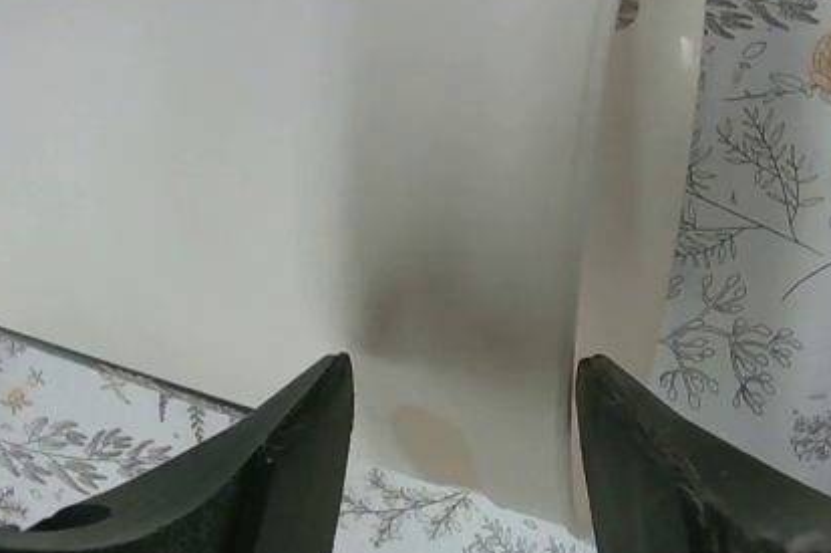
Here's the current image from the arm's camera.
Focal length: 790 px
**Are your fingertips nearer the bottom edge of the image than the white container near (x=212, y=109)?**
Yes

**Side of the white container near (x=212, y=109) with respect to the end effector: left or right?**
Left

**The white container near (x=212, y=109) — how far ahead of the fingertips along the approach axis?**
1.7 inches

